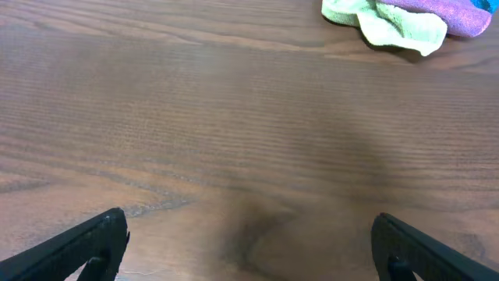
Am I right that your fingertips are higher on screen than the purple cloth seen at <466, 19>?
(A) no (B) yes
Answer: (A)
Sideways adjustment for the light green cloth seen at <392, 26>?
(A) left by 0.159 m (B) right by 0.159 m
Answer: (B)
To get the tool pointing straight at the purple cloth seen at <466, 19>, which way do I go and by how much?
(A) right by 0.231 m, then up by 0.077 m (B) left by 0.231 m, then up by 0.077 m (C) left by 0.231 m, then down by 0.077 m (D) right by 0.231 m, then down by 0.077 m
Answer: (A)
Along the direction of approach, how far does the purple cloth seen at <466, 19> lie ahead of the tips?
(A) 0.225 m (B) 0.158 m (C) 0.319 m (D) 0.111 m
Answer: (A)
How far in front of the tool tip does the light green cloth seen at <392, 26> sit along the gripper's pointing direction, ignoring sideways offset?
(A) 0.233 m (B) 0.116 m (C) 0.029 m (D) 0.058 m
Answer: (A)
